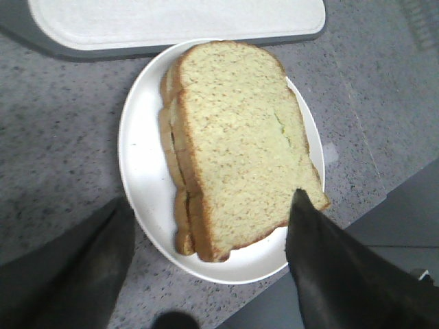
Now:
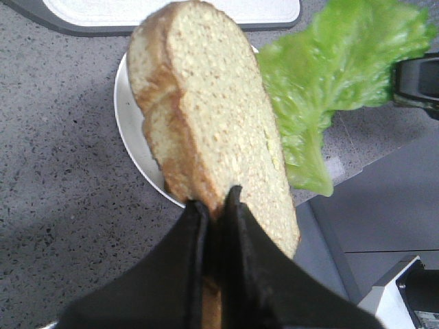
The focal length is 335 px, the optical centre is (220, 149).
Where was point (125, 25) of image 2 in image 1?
[134, 46]
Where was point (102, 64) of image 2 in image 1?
[105, 96]
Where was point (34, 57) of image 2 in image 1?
[22, 92]
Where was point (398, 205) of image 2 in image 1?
[396, 204]
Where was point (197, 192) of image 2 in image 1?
moved
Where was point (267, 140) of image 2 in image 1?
moved
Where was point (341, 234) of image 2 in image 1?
hidden
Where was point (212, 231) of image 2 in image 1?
moved
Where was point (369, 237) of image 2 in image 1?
[364, 233]
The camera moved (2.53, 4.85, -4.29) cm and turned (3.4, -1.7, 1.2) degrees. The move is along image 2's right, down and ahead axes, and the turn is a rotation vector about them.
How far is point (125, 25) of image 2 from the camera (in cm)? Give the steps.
Match in image 1: (134, 46)
Lens distortion: small
Without the rotation = (134, 46) rotated by (-3.4, 1.7, -1.2) degrees = (144, 70)
Disparity in y = 70 - 25 = 45 px
Pixels from centre = 70 - 149 = -79 px
Depth = (focal length * move down - pixels from centre * move ahead) / disparity = (335 * 4.85 - (-79) * (-4.29)) / 45 = (1624.75 - 338.91) / 45 = 1285.84 / 45 = 28.6 cm
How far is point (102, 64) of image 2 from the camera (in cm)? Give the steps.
Match in image 1: (105, 96)
Lens distortion: small
Without the rotation = (105, 96) rotated by (-3.4, 1.7, -1.2) degrees = (116, 119)
Disparity in y = 119 - 64 = 55 px
Pixels from centre = 119 - 149 = -30 px
Depth = (focal length * move down - pixels from centre * move ahead) / disparity = (335 * 4.85 - (-30) * (-4.29)) / 55 = (1624.75 - 128.7) / 55 = 1496.05 / 55 = 27.2 cm
